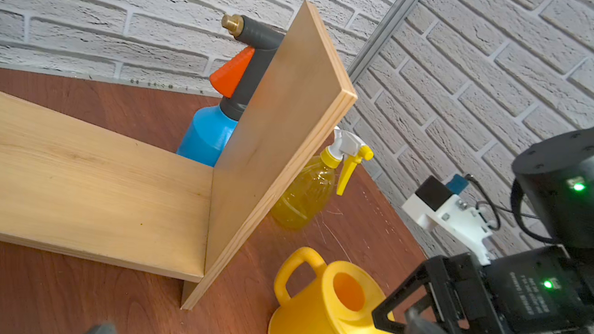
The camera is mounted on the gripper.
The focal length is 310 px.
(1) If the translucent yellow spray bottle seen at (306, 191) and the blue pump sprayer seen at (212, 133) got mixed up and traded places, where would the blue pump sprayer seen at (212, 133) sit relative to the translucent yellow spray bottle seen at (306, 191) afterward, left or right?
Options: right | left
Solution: right
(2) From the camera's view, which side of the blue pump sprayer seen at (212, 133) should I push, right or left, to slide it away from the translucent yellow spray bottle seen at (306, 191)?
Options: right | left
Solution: right
